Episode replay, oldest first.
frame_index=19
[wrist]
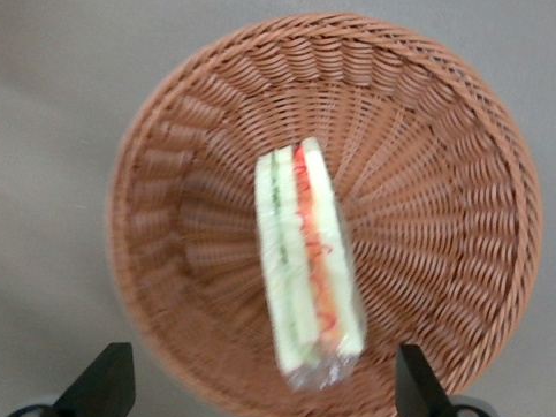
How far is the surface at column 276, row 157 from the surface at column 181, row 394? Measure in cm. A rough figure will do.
23 centimeters

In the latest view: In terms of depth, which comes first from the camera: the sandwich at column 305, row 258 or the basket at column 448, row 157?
the sandwich

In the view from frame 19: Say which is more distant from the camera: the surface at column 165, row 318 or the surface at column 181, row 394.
the surface at column 181, row 394

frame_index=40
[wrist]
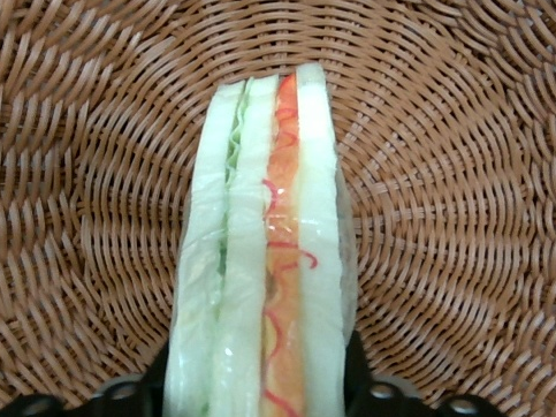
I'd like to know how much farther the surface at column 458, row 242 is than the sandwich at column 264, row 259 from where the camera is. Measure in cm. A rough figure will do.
7 centimeters

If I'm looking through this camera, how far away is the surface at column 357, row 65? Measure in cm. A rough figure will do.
20 centimeters

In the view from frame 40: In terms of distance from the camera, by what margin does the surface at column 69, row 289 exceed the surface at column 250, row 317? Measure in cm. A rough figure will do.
10 centimeters

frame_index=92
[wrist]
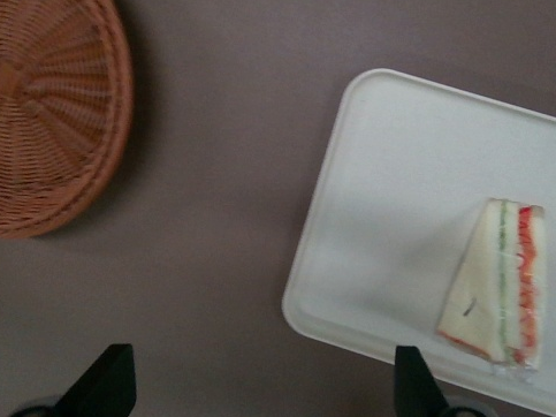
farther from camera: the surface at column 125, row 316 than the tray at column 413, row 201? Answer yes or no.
yes

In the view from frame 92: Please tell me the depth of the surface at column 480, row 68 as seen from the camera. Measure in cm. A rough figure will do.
37 centimeters

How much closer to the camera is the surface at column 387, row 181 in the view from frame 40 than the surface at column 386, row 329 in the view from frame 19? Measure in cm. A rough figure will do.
14 centimeters

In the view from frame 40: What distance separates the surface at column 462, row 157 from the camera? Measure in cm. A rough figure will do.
20 centimeters

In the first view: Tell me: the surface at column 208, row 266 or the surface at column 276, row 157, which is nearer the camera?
the surface at column 276, row 157

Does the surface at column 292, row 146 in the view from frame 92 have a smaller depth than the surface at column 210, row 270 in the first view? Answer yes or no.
no

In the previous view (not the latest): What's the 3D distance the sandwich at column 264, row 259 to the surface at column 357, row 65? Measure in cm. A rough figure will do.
11 centimeters

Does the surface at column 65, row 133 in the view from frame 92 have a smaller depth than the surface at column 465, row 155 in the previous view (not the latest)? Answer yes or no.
no

